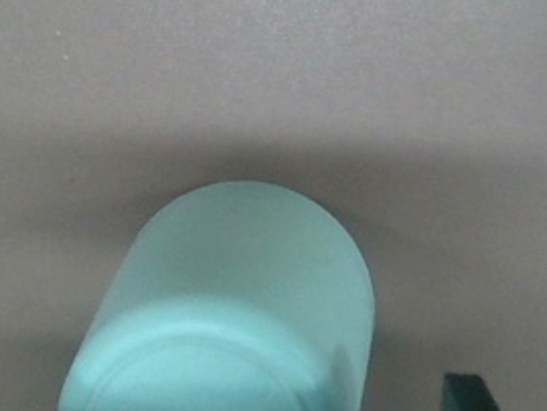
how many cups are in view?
just one

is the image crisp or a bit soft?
a bit soft and grainy

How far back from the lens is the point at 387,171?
Around 0.221 m.

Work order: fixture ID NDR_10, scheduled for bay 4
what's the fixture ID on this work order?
NDR_10

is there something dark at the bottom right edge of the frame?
Yes, a small dark piece pokes in at the bottom right.

